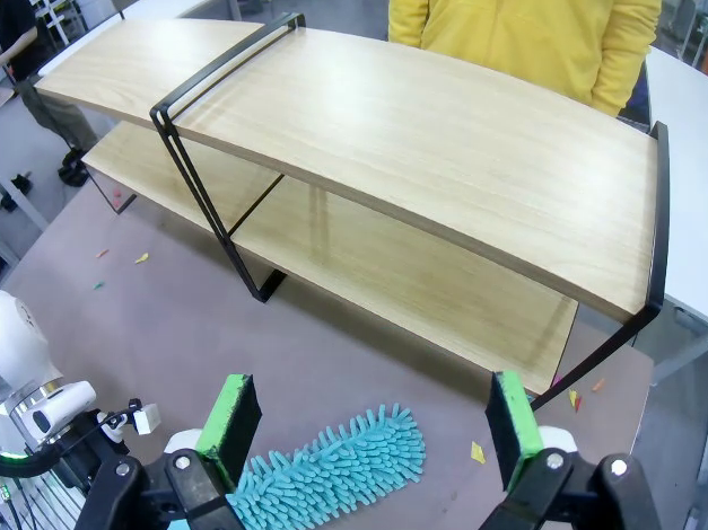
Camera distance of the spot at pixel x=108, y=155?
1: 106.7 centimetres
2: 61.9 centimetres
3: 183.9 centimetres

2

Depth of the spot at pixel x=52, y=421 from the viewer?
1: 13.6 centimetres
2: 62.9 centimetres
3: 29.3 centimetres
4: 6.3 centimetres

3

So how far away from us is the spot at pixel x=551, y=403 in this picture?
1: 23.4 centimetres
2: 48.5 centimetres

2

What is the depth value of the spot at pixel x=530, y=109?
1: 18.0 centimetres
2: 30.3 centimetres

2

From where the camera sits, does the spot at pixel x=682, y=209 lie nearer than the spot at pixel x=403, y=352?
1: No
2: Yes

1

